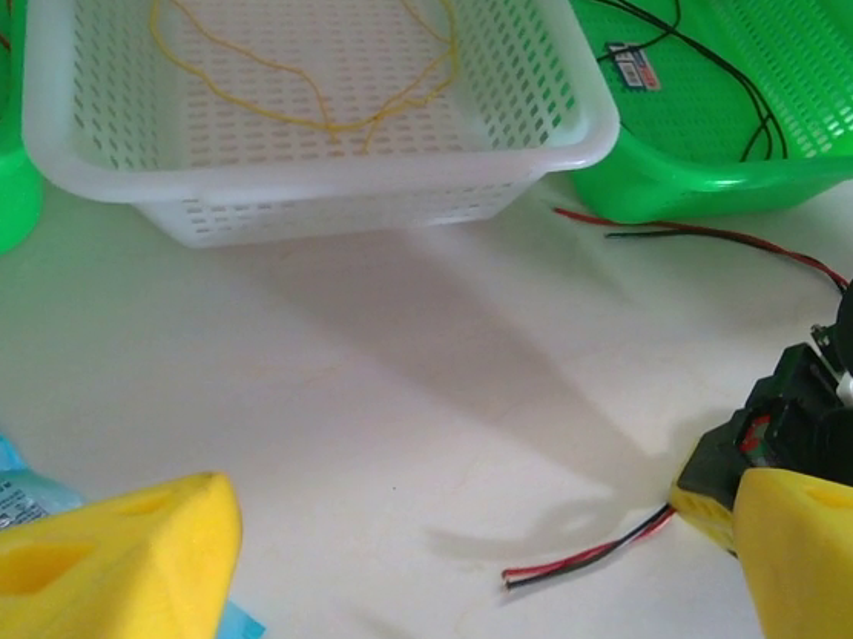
1. How much does the wrist need to advance for the fingertips to be even with the white basket at (123, 126) in inches? Round it. Format: JSON
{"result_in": 9}
2. to point at the white basket at (123, 126) how must the gripper move in left right and up down
[inches] Round it. Format: JSON Use signs: + is right and up.
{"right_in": -7, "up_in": 0}
